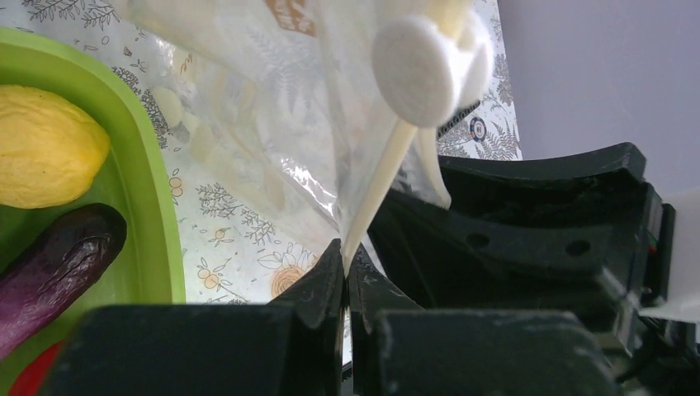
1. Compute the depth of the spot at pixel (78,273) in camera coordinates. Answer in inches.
8.8 inches
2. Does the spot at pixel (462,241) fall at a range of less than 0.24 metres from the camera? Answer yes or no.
Yes
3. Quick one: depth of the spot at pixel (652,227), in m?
0.121 metres
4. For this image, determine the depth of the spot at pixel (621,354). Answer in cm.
10.3 centimetres
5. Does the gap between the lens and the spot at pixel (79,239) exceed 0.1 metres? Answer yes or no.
Yes
